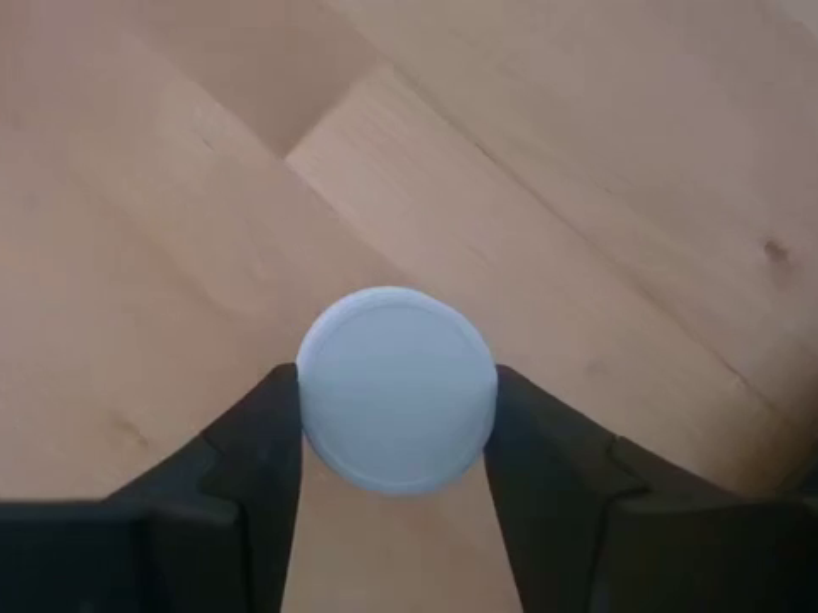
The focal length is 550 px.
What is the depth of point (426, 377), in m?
0.100
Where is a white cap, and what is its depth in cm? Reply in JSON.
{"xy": [397, 377], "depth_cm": 10.0}
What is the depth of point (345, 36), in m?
0.173
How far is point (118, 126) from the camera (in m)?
0.175
